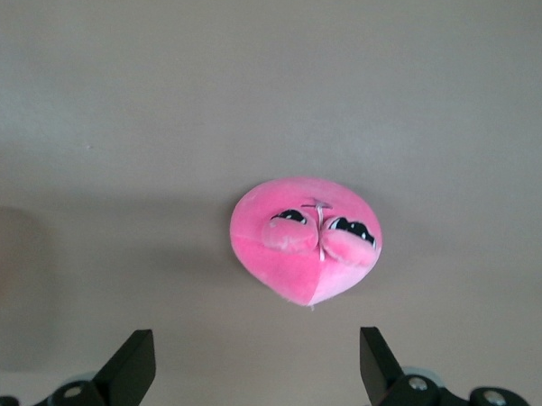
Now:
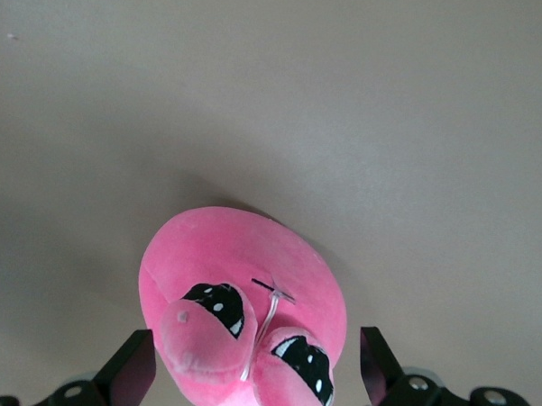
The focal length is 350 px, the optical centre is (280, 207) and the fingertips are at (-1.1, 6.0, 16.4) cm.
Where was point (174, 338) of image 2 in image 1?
[273, 234]
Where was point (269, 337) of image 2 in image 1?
[324, 224]
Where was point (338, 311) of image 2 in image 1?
[364, 206]
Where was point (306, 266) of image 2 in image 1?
[330, 189]
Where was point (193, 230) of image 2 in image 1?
[254, 199]
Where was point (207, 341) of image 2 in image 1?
[291, 229]
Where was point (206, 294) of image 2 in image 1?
[279, 215]
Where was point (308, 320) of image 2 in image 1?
[345, 214]
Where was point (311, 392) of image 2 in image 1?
[360, 238]
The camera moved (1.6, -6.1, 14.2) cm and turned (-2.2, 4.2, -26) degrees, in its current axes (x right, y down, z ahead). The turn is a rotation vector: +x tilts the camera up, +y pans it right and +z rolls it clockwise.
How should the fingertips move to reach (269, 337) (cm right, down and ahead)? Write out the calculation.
Same point in image 1: (324, 224)
Lens distortion: small
With the camera's turn undone = (324, 224) rotated by (2.2, -4.2, 26) degrees = (290, 223)
Shift in y = 223 − 337 = -114 px
Pixels from centre = 223 − 207 = 16 px
Depth = (focal length × move down − pixels from centre × move ahead) / shift = (350 × (-6.1) − 16 × 14.2) / (-114) = (-2135 − 227.2) / (-114) = -2362.2 / (-114) = 20.7 cm
Right of the camera = (x − centre x) × depth / focal length = (269 − 280) × 20.7 / 350 = -0.7 cm
Down from the camera = (y − centre y) × depth / focal length = (337 − 207) × 20.7 / 350 = 7.7 cm
Offset = (right, down, depth) − fingertips = (-0.7, 7.7, 20.7) − (-1.1, 6.0, 16.4) = (0.4, 1.7, 4.3) cm
Would the fingertips close on that exact spot? no
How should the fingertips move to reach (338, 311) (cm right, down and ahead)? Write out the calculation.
Same point in image 1: (364, 206)
Lens distortion: small
With the camera's turn undone = (364, 206) rotated by (2.2, -4.2, 26) degrees = (333, 224)
Shift in y = 224 − 311 = -87 px
Pixels from centre = 224 − 207 = 17 px
Depth = (focal length × move down − pixels from centre × move ahead) / shift = (350 × (-6.1) − 17 × 14.2) / (-87) = (-2135 − 241.4) / (-87) = -2376.4 / (-87) = 27.3 cm
Right of the camera = (x − centre x) × depth / focal length = (338 − 280) × 27.3 / 350 = 4.5 cm
Down from the camera = (y − centre y) × depth / focal length = (311 − 207) × 27.3 / 350 = 8.1 cm
Offset = (right, down, depth) − fingertips = (4.5, 8.1, 27.3) − (-1.1, 6.0, 16.4) = (5.6, 2.1, 10.9) cm
Would the fingertips close on that exact spot? no
